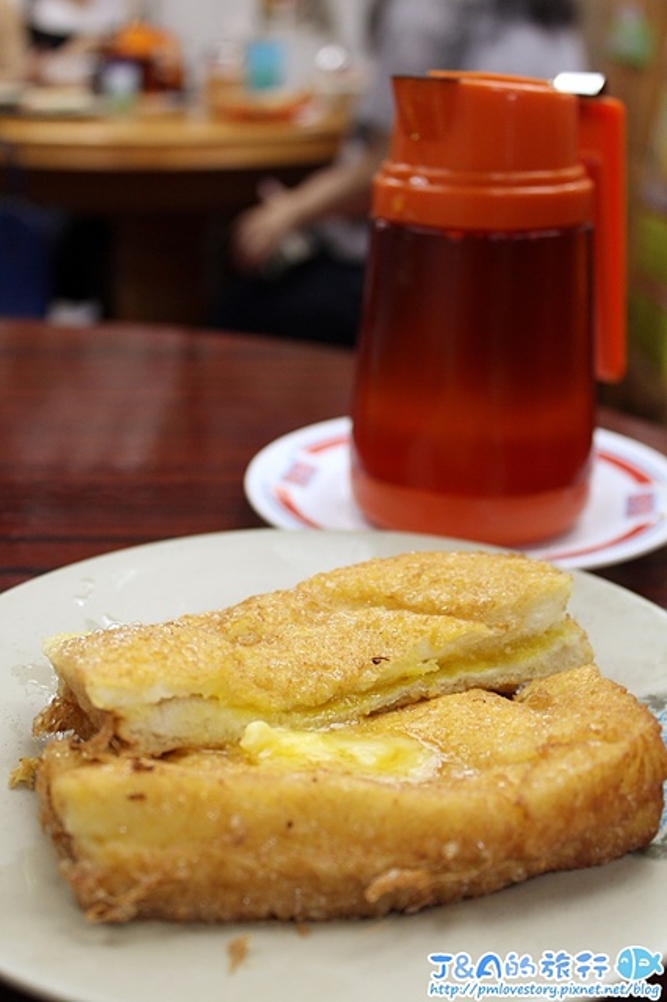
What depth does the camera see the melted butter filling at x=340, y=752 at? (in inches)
Roughly 13.7 inches from the viewpoint.
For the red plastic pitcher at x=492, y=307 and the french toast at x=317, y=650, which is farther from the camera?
Looks like the red plastic pitcher.
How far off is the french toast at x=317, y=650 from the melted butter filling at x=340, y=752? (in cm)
Just about 2.9 centimetres.
